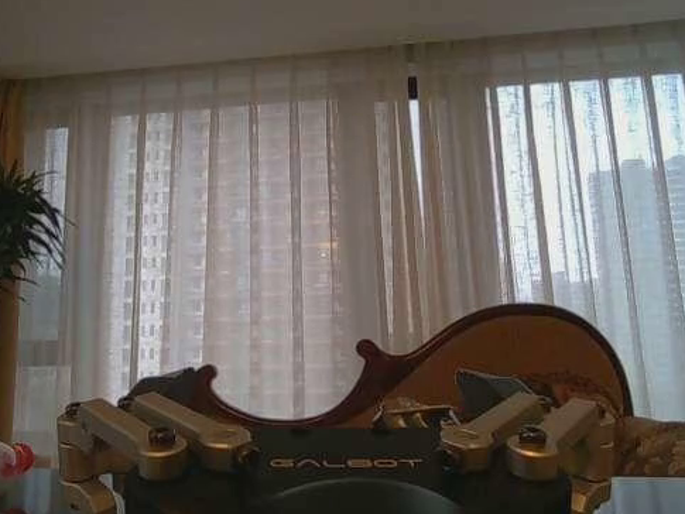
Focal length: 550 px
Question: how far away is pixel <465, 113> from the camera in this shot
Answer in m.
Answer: 2.532m.

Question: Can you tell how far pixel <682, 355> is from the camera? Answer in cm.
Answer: 224.9cm.

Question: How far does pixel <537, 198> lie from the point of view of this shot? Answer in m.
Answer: 2.433m.

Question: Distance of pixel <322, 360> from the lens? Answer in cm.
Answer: 237.5cm.

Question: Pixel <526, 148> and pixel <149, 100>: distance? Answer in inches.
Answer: 69.9in.

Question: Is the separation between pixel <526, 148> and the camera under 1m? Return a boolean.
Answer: False

